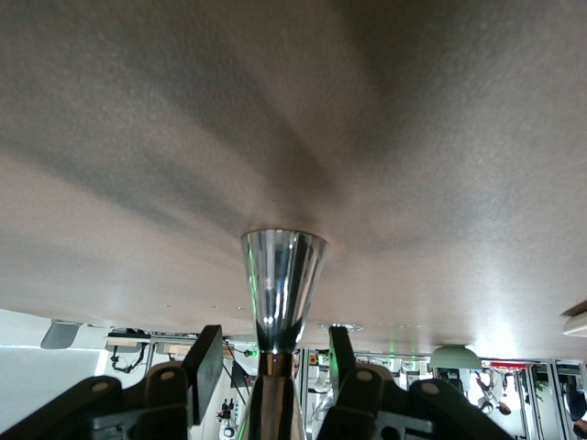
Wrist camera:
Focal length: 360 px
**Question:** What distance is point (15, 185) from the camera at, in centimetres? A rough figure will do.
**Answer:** I'd say 12 centimetres.

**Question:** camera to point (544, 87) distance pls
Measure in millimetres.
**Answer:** I'd say 64 millimetres.

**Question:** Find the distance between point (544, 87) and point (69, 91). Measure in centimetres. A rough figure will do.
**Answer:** Roughly 9 centimetres.

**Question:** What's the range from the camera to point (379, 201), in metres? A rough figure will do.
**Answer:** Roughly 0.11 metres.

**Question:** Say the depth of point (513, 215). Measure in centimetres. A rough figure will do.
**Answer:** 12 centimetres from the camera.

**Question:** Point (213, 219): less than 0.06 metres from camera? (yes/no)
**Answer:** no

